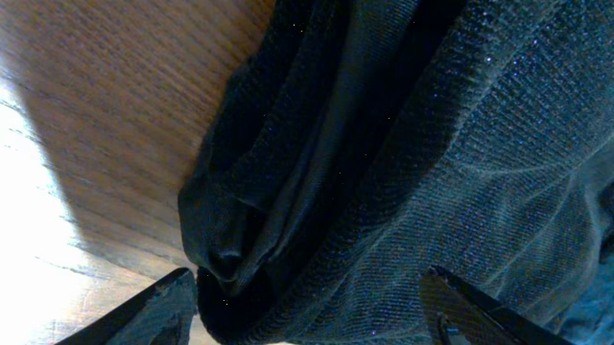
pixel 140,189 camera distance: 12 centimeters.
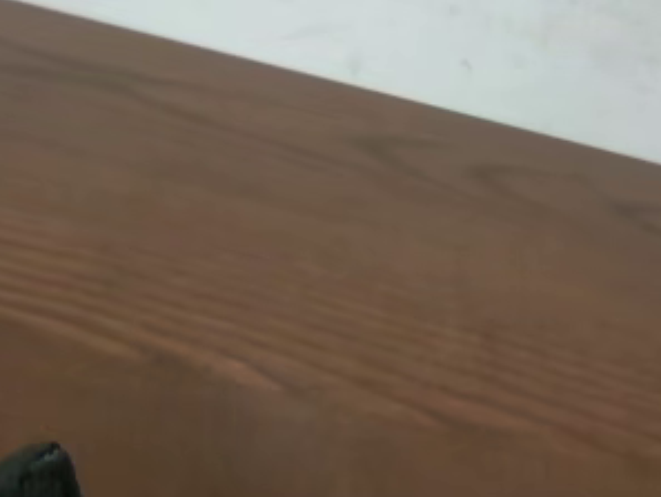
pixel 439,388 camera distance: 34 centimeters.
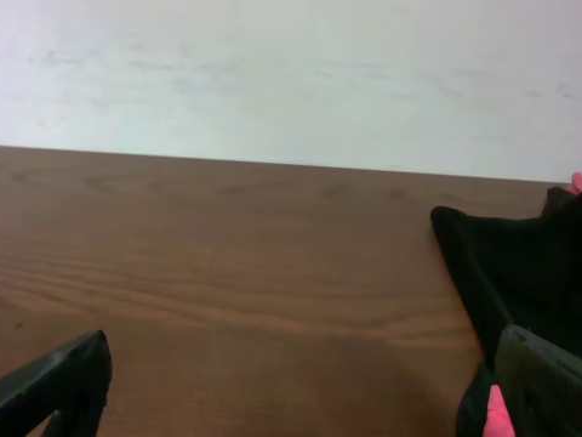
pixel 266,283 camera distance: 38 centimeters.
